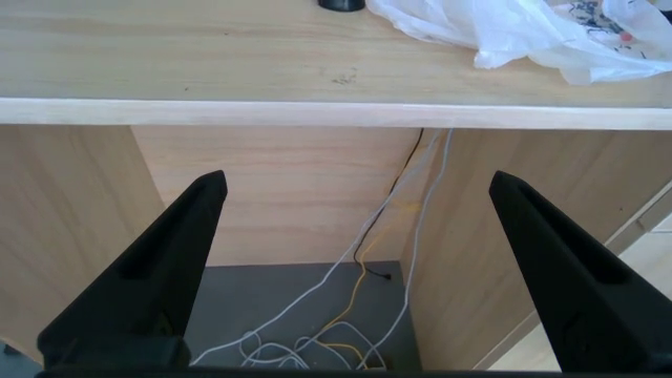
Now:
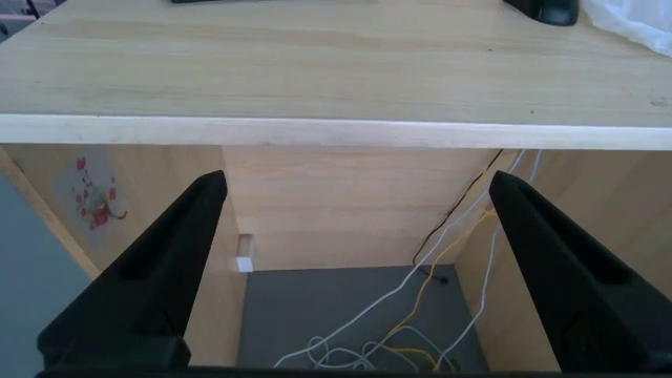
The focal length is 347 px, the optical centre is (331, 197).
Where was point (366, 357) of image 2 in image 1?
[297, 352]
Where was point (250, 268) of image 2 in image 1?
hidden
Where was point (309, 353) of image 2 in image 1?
[240, 347]
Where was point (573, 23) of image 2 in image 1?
[353, 9]
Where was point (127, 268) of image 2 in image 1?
on the gripper
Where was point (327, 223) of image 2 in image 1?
[259, 218]
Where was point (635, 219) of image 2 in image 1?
hidden
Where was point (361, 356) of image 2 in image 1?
[292, 351]
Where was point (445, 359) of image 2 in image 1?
[376, 353]
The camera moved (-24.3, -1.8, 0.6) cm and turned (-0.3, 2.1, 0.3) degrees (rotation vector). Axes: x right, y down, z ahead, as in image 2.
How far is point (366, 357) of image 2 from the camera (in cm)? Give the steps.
Same point in image 1: (297, 352)
Lens distortion: small
Corrected for the turn = (297, 352) rotated by (0.3, -2.1, -0.3) degrees = (285, 351)
Parallax in x = 285 - 366 = -81 px
Pixels from centre = 285 - 331 = -46 px
Depth = (focal length * move right - pixels from centre * move ahead) / parallax = (347 * (-24.3) - (-46) * 0.6) / (-81) = (-8432.1 - (-27.6)) / (-81) = -8404.5 / (-81) = 103.8 cm
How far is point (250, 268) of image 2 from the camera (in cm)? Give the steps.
Same point in image 1: hidden, so can't triangulate
Depth ~ 105.3 cm
